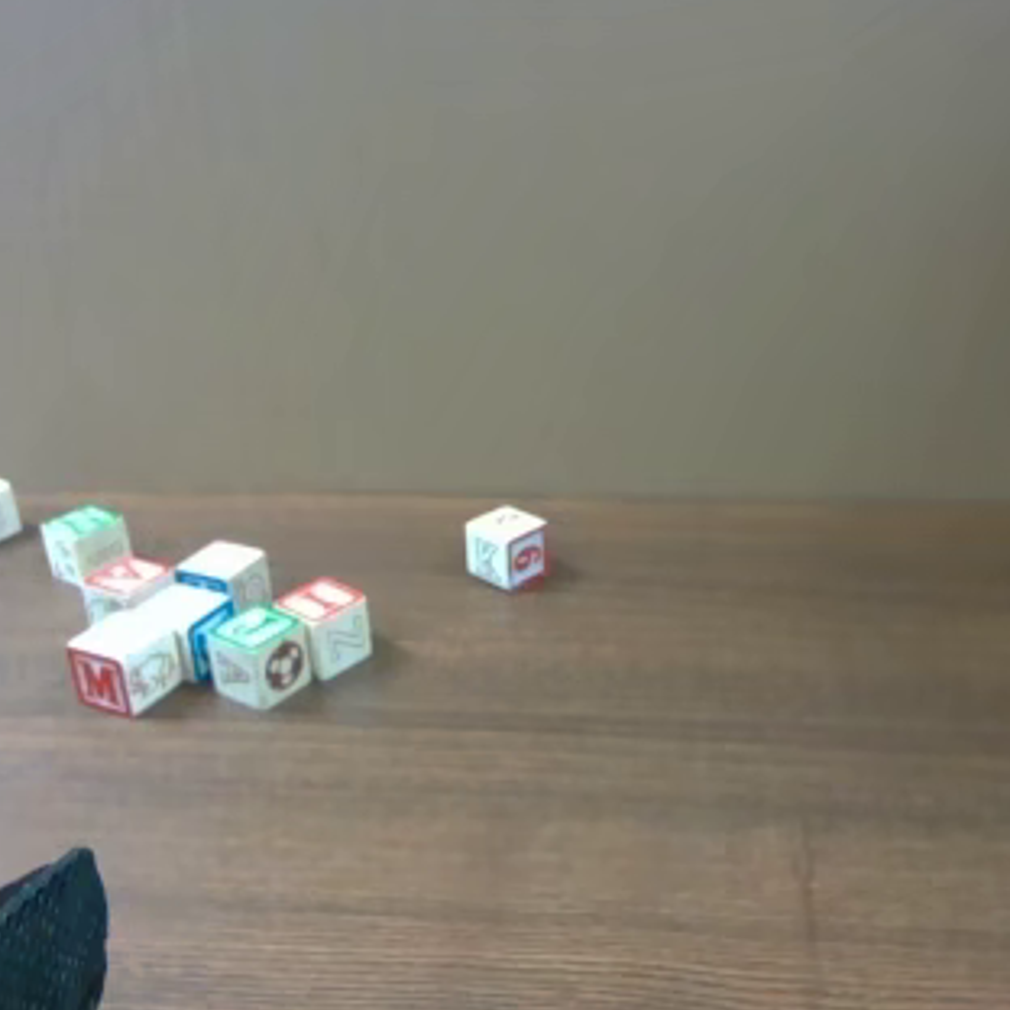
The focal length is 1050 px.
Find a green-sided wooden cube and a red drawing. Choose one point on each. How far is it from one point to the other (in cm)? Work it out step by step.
Green-sided wooden cube: pixel (257, 639), depth ≈ 42.9 cm
Red drawing: pixel (98, 678), depth ≈ 42.8 cm
Offset in the image plane ≈ 6.7 cm
Depth offset = 42.9 − 42.8 = 0.1 cm
Distance = √(offset in the image plane² + depth offset²) = √(6.7² + 0.1²) = 6.7 cm
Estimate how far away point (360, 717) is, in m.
0.432
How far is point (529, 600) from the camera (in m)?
0.521
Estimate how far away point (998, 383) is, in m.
0.612
